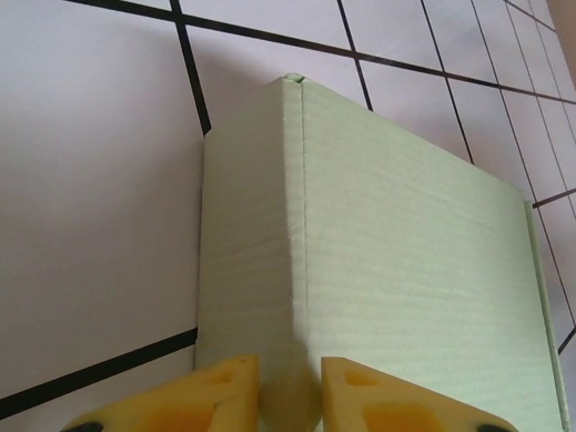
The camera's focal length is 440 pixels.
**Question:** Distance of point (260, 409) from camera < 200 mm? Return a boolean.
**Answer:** true

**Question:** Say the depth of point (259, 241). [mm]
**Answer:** 104

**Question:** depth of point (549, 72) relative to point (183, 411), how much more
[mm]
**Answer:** 423

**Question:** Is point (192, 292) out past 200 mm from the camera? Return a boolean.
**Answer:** false

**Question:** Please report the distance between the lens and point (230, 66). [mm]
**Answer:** 156

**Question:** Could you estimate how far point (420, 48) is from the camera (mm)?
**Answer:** 270

